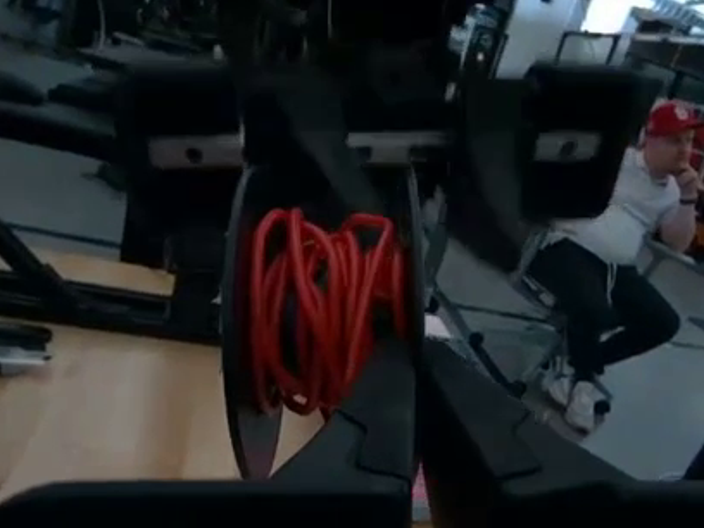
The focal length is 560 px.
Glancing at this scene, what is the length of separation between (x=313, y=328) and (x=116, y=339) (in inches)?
23.25

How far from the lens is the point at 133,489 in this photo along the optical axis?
36mm

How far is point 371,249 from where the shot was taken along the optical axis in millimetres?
120

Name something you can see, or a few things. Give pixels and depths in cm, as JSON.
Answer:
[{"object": "small coil", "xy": [320, 308], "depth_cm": 11.1}]

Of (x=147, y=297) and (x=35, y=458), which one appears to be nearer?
(x=35, y=458)

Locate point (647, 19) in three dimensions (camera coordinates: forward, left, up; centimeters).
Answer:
(482.2, -258.1, 212.8)

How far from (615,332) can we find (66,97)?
7.678ft

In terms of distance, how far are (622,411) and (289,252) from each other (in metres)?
2.694

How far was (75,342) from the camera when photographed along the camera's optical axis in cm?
60.9

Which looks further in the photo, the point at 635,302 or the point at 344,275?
the point at 635,302

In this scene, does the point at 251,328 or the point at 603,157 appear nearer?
the point at 251,328

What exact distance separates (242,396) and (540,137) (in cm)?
15.4

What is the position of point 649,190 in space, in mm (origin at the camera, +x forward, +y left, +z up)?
(2391, -1287, 317)

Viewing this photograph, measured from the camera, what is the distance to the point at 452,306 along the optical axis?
3.012m

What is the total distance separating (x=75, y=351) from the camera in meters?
0.597

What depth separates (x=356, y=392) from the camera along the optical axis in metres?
0.079

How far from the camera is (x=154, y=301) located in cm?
70.0

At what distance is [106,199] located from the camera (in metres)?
3.117
